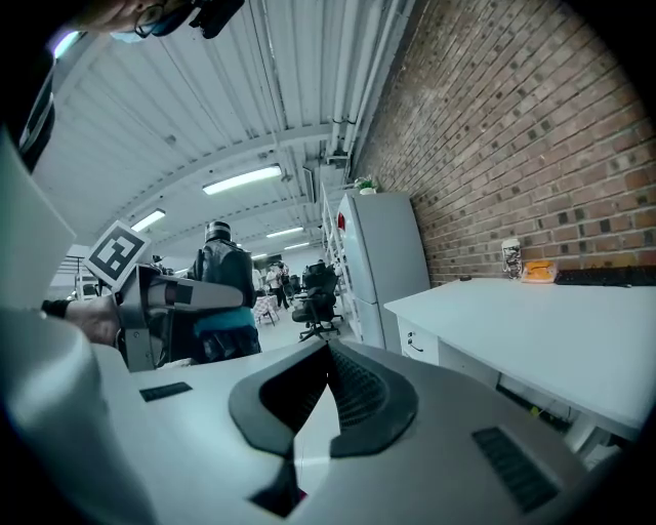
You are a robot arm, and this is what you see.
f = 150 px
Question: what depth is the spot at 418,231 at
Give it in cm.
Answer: Depth: 120.5 centimetres.

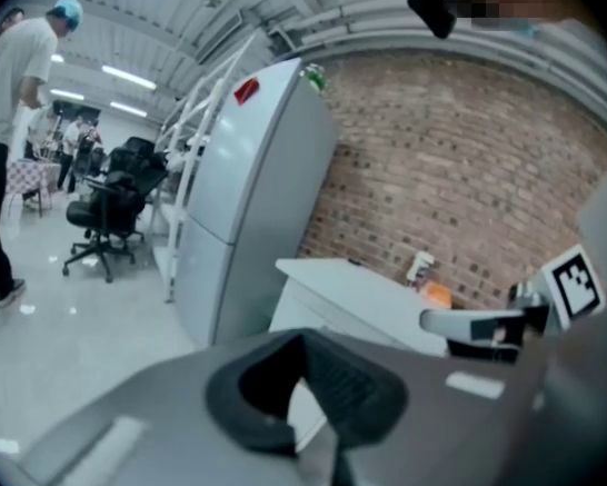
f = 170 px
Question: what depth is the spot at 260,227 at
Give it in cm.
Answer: Depth: 73.1 centimetres.

